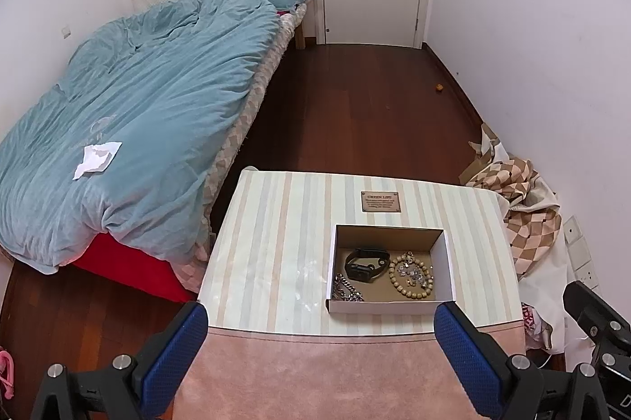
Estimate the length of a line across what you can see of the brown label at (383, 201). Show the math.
Actual size ~ 7.5 cm
Endpoints: (361, 201), (399, 201)
Size in the image = 399 - 361 = 38 px
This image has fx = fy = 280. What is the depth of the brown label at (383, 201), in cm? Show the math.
Distance from the camera = focal length * actual size / size in the image = 280 * 7.5 / 38 = 55.3 cm
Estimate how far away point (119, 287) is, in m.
0.894
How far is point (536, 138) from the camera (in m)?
0.827
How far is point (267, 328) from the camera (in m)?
0.402
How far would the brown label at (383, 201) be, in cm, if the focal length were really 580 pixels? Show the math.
Distance from the camera = focal length * actual size / size in the image = 580 * 7.5 / 38 = 114.5 cm
